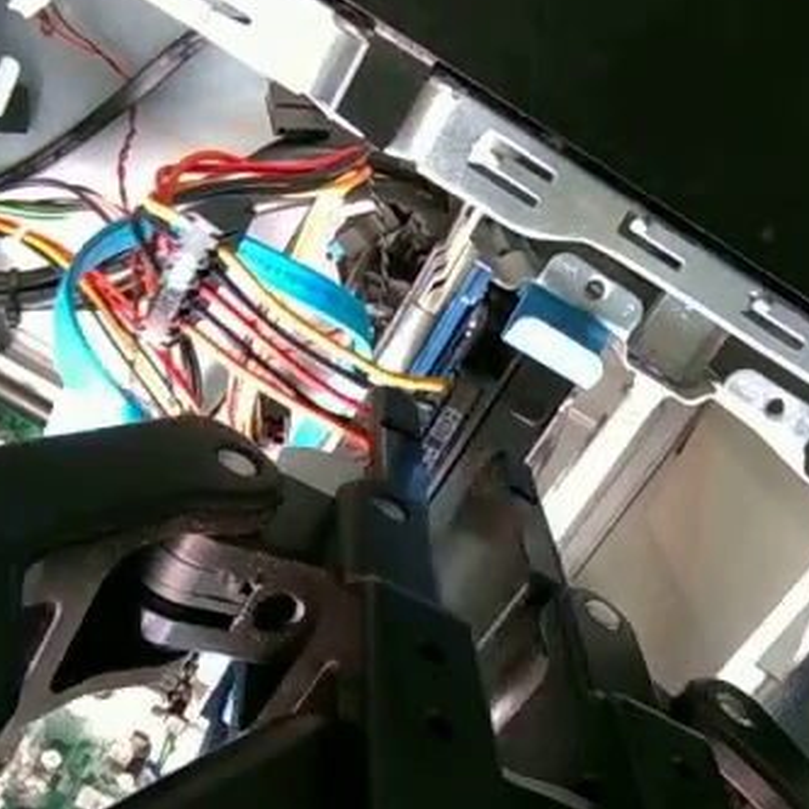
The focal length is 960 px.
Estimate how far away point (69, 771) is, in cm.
37.7
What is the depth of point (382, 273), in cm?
28.1
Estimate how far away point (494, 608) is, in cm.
13.5
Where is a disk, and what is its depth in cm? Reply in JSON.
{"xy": [545, 331], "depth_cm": 15.3}
